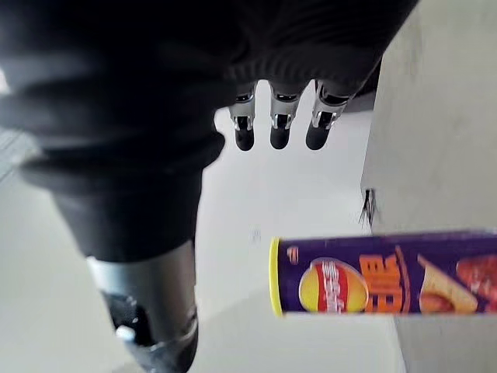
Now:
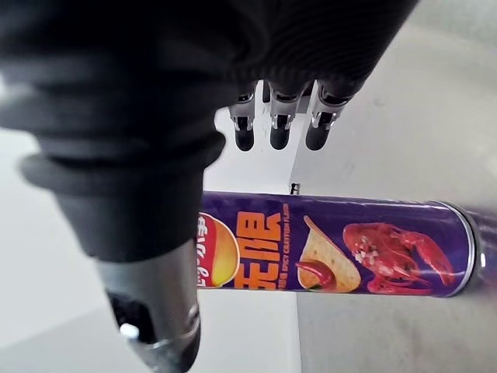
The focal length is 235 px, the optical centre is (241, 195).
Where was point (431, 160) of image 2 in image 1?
out of view
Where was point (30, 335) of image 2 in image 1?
hidden
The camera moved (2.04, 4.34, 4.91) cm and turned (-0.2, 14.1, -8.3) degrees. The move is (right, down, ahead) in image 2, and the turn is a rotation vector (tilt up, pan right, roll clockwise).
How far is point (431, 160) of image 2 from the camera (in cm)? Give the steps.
In image 1: out of view, so can't triangulate
Depth by eye ~ 20.1 cm
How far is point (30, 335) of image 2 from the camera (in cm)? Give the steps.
In image 1: hidden, so can't triangulate
Depth by eye ~ 54.4 cm
